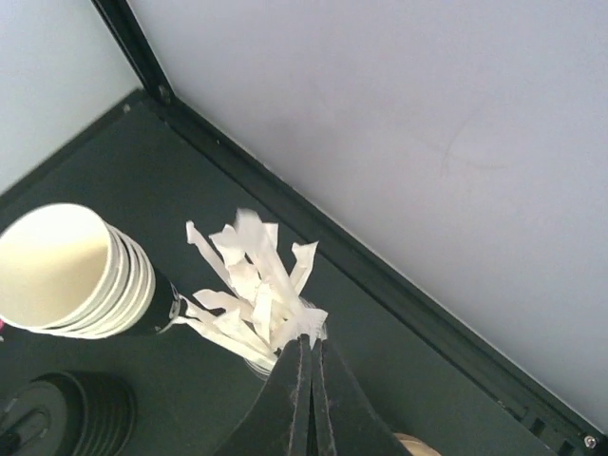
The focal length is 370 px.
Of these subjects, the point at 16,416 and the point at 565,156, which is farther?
the point at 16,416

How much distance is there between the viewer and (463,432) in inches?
13.78

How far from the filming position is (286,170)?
1.543 feet

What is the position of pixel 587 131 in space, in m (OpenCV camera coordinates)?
(0.130, -0.044, 0.166)

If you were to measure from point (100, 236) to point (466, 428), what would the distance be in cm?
37.2

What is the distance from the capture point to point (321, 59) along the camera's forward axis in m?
0.262

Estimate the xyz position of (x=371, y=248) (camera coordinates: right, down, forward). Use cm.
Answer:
(8.7, 2.3, 45.2)

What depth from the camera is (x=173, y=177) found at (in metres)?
0.475

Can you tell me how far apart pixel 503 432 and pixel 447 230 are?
8.21 inches

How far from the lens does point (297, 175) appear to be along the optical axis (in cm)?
45.4

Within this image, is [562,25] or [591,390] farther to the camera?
[591,390]

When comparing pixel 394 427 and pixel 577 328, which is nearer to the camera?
pixel 577 328

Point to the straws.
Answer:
(252, 275)

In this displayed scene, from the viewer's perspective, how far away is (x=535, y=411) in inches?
14.59

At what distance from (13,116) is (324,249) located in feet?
1.352

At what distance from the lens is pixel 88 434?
311 millimetres

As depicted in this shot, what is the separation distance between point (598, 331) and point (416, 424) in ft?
0.589

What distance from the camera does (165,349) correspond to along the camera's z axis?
1.297 feet
